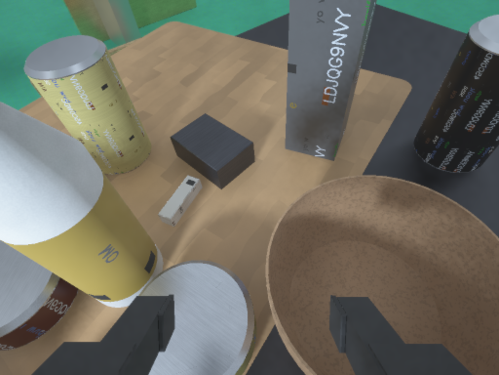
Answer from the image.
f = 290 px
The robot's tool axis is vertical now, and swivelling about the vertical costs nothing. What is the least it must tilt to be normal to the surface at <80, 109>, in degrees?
90
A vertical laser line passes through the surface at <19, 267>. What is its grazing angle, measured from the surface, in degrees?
90
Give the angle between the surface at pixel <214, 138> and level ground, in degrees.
0
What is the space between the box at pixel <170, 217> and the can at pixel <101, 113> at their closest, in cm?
6.3
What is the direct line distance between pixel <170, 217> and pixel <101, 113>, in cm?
10.9
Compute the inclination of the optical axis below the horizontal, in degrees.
52
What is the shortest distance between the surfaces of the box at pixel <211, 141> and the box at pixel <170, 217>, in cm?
1.1
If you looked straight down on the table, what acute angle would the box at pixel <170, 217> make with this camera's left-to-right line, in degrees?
64
